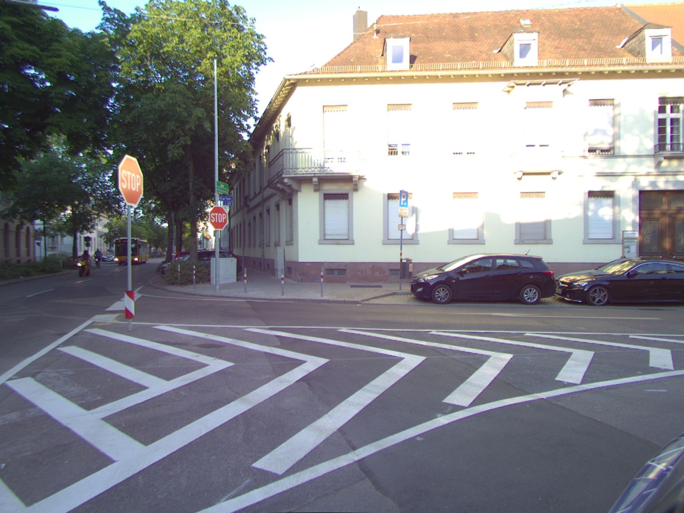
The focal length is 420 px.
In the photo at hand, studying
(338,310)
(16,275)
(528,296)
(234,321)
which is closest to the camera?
(234,321)

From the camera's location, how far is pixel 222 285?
1740cm

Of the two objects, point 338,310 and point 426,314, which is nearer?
point 426,314

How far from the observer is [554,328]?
8.38m

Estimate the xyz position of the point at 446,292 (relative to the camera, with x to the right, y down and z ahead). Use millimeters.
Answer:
(3197, 1056, 13276)

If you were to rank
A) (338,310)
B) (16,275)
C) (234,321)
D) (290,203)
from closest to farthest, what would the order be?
(234,321) → (338,310) → (290,203) → (16,275)

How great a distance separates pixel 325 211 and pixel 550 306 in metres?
9.32

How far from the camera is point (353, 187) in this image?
17721 mm

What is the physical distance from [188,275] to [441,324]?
12.6m

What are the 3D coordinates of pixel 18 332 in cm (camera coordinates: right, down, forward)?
(-605, 137, 764)

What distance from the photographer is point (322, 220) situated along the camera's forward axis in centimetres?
1787

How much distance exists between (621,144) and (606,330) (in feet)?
40.9

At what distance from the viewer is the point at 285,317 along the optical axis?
954 cm

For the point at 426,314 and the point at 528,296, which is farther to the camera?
the point at 528,296

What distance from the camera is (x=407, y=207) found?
17926mm

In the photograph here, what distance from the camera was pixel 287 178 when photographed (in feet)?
56.5

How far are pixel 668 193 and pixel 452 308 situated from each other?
12.4 metres

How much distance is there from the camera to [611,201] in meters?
17.7

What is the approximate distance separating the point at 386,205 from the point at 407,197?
6.60ft

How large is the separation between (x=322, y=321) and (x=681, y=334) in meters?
6.56

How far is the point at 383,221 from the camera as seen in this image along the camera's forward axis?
1780 cm

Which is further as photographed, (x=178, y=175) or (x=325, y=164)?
(x=178, y=175)

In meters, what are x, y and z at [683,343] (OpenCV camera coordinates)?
(5.51, 1.35, 7.18)
